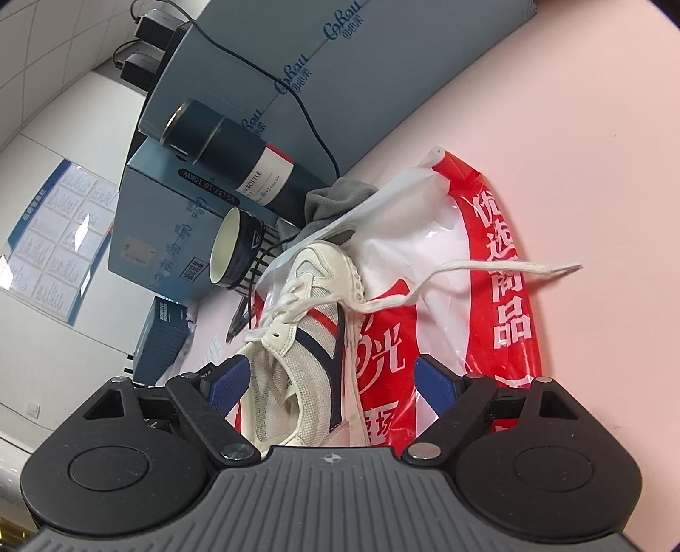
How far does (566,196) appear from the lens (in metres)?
0.155

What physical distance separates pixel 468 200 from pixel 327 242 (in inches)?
5.55

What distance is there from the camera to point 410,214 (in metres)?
0.254

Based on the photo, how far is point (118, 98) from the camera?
2.298 m

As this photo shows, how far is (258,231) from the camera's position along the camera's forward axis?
0.410 m

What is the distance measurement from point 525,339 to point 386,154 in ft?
0.944

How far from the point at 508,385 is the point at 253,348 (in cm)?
17.1

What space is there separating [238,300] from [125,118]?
9.941 ft

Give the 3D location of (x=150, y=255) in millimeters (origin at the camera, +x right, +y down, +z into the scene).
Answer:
(-402, -64, 631)

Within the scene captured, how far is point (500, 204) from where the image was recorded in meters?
0.199

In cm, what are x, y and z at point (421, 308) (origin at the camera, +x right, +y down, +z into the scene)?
(6.5, 1.8, 21.8)

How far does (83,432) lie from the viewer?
4.8cm

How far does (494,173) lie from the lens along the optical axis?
0.213 metres

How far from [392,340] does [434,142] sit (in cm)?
20.7

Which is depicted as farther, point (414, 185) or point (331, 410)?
point (414, 185)

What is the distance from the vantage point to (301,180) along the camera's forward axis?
13.71 inches

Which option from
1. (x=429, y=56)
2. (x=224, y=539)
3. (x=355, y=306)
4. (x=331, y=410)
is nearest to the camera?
(x=224, y=539)

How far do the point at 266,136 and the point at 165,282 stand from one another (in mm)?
536

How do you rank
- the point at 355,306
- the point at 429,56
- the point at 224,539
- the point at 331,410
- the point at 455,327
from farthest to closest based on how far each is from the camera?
the point at 429,56, the point at 355,306, the point at 331,410, the point at 455,327, the point at 224,539

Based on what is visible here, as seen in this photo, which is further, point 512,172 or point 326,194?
point 326,194

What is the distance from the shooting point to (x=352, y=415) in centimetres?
20.1

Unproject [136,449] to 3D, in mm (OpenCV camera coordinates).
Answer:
(-38, 33, 48)
